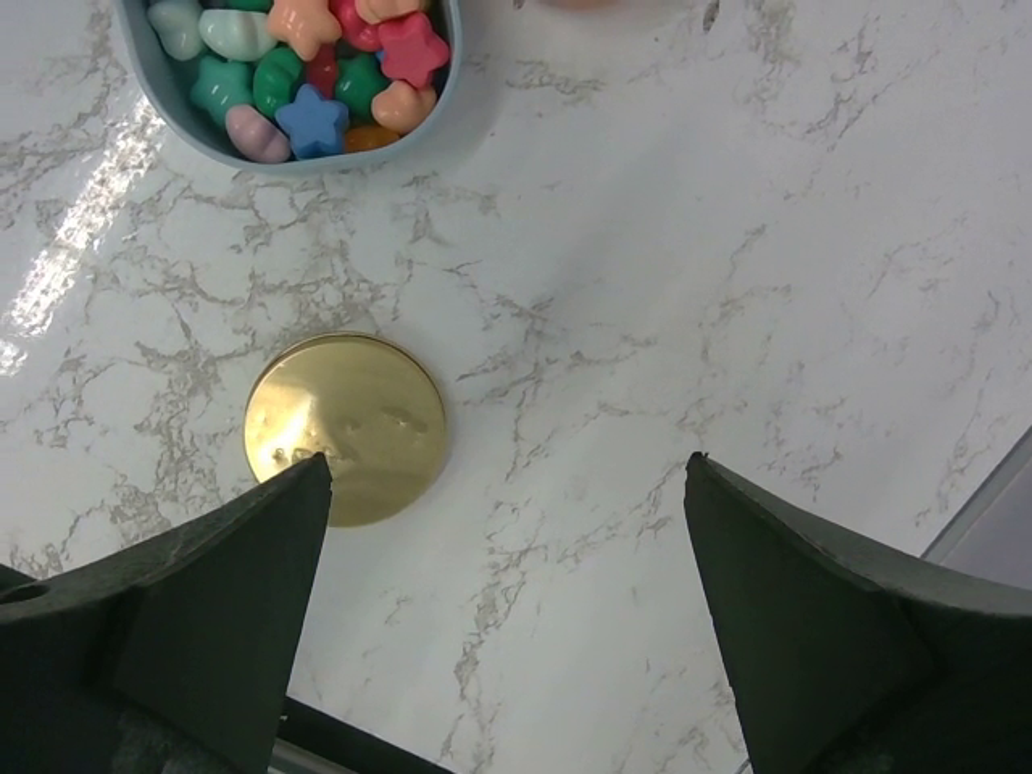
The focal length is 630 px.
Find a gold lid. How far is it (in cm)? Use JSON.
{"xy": [345, 395], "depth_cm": 26.0}
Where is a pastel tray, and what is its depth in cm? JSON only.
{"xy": [166, 79], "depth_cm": 20.7}
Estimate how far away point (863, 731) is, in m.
0.076
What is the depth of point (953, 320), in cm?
31.5
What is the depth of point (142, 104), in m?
0.230
